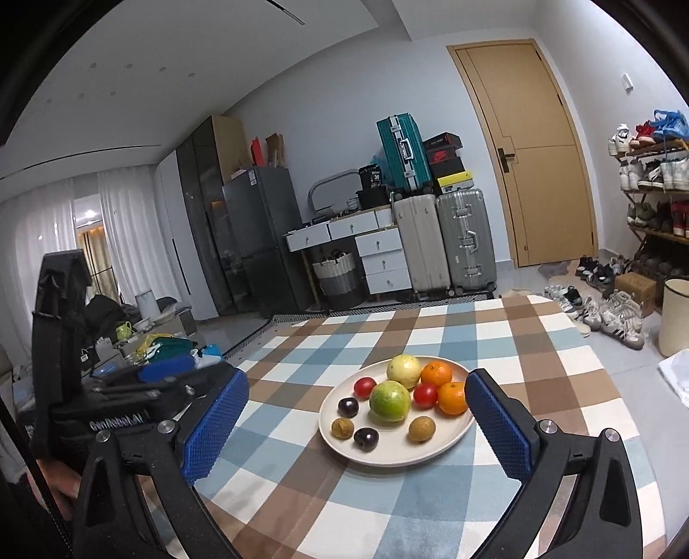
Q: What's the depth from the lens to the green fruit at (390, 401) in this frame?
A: 11.4 inches.
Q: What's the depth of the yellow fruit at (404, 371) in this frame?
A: 13.6 inches.
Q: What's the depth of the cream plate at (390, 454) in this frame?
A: 10.1 inches.
